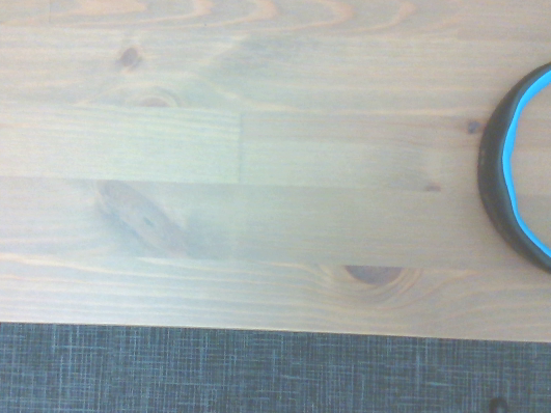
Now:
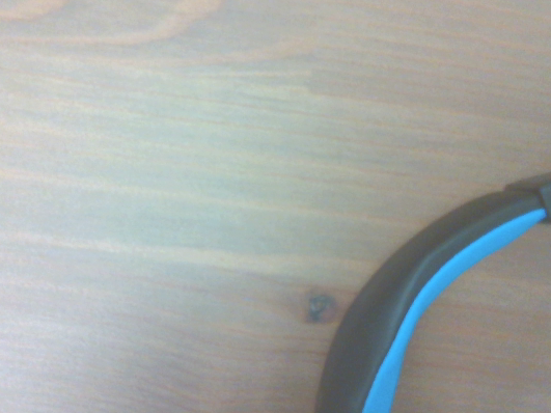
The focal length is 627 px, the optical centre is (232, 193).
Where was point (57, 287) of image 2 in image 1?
[363, 130]
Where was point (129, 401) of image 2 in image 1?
[398, 173]
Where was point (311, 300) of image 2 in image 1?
[469, 124]
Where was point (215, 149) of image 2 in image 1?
[421, 67]
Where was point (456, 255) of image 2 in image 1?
[530, 89]
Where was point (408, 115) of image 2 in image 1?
[500, 44]
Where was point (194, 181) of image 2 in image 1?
[414, 81]
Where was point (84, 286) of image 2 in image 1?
[374, 129]
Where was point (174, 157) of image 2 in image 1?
[404, 72]
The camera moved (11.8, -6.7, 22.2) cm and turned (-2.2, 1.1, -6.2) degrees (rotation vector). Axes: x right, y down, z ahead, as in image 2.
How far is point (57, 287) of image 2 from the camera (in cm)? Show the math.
Same point in image 1: (363, 130)
Lens distortion: small
Without the rotation = (363, 130) rotated by (2.2, -1.1, 6.2) degrees = (358, 120)
Disparity in x = 358 - 57 = 301 px
Pixels from centre = 358 - 232 = 126 px
Depth = (focal length × move right - pixels from centre × move ahead) / disparity = (627 × 11.8 - 126 × 22.2) / 301 = (7398.6 - 2797.2) / 301 = 4601.4 / 301 = 15.3 cm
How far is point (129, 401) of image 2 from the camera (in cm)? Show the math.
Same point in image 1: (398, 173)
Lens distortion: small
Without the rotation = (398, 173) rotated by (2.2, -1.1, 6.2) degrees = (388, 166)
Disparity in x = 388 - 129 = 259 px
Pixels from centre = 388 - 232 = 156 px
Depth = (focal length × move right - pixels from centre × move ahead) / disparity = (627 × 11.8 - 156 × 22.2) / 259 = (7398.6 - 3463.2) / 259 = 3935.4 / 259 = 15.2 cm
